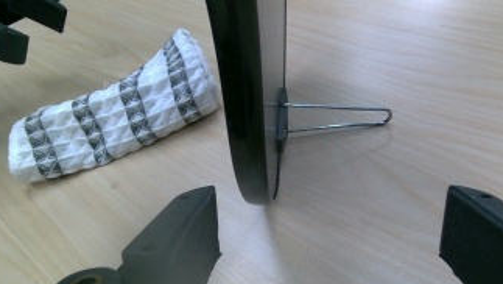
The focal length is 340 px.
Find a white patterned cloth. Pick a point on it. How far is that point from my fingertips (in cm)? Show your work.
Where the fingertips would meet: pixel (326, 206), depth ≈ 11.2 cm
White patterned cloth: pixel (77, 134), depth ≈ 23.4 cm
Forward = object depth − fingertip depth = 23.4 − 11.2 = 12.2 cm
Right of the fingertips ≈ -16.4 cm
Down from the fingertips ≈ -4.3 cm
Straight-line distance = √(forward² + right² + down²) = √(12.2² + (-16.4)² + (-4.3)²) = 20.9 cm
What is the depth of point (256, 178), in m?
0.129
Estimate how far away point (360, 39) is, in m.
0.297
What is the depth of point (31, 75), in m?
0.353
